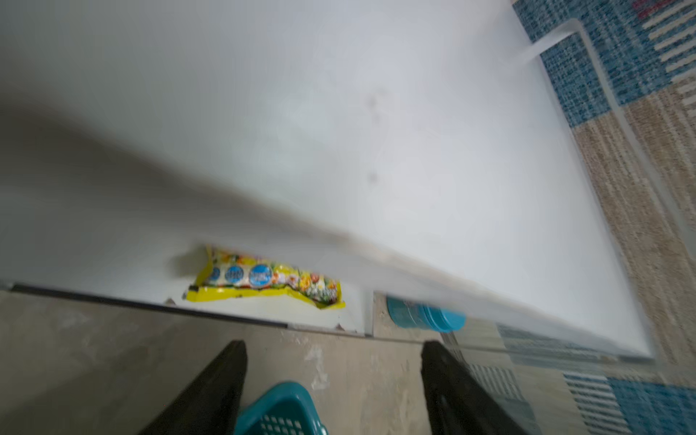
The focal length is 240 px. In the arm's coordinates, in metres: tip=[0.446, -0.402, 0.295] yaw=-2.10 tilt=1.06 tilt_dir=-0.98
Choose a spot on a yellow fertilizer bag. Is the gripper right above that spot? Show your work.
Yellow fertilizer bag: pixel (235, 275)
Where the gripper would land: (196, 338)
Offset right in the image: about -0.021 m (measured parallel to the ground, though from here the point appears right of the landing spot)
Offset up in the image: about 0.036 m
Image right, in the arm's axes = (cos(yaw), sin(yaw)) = (cos(-2.10), sin(-2.10)) = (-0.505, -0.863)
Image up, in the arm's axes = (-sin(yaw), cos(yaw)) = (0.863, -0.505)
Move = offset right * image right + offset up * image up = -0.021 * (-0.505, -0.863) + 0.036 * (0.863, -0.505) = (0.042, 0.000) m
Goal = tip + move = (0.446, -0.402) + (0.042, 0.000) = (0.488, -0.402) m
Distance to move = sqrt(0.042^2 + 0.000^2) = 0.042 m
Lined up (within 0.02 m)? 0.042 >= 0.02, so no
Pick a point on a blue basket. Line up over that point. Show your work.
Blue basket: pixel (284, 411)
Where the gripper would land: (196, 338)
Offset right in the image: about 0.073 m
Offset up in the image: about -0.061 m
Image right, in the arm's axes = (cos(yaw), sin(yaw)) = (cos(-2.10), sin(-2.10)) = (-0.505, -0.863)
Image up, in the arm's axes = (-sin(yaw), cos(yaw)) = (0.863, -0.505)
Move = offset right * image right + offset up * image up = 0.073 * (-0.505, -0.863) + (-0.061) * (0.863, -0.505) = (-0.090, -0.032) m
Goal = tip + move = (0.446, -0.402) + (-0.090, -0.032) = (0.356, -0.434) m
Distance to move = sqrt((-0.090)^2 + (-0.032)^2) = 0.096 m
Lined up to begin with (within 0.02 m)? 0.096 >= 0.02, so no
